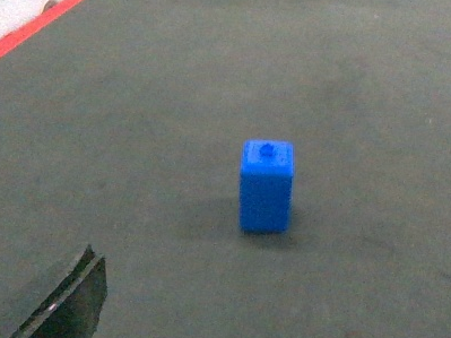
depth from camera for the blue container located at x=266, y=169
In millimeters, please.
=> Roughly 382 mm.
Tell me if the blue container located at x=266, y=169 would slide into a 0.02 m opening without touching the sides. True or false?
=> False.
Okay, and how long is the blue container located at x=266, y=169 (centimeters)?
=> Roughly 8.4 cm.
